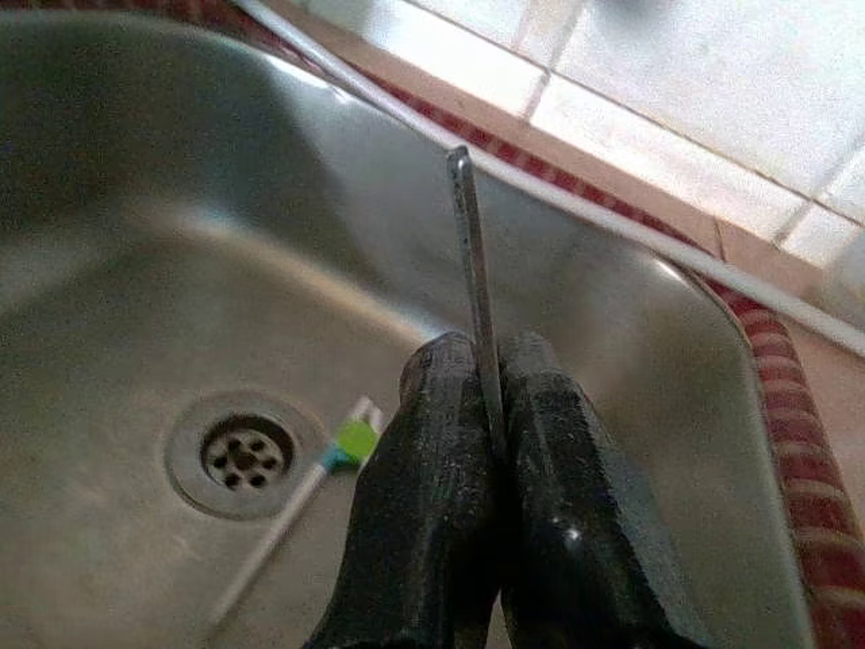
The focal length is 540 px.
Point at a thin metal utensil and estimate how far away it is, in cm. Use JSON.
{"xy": [461, 168], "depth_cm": 6.9}
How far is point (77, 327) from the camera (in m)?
0.313
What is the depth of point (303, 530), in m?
0.269
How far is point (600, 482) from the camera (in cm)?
5.8
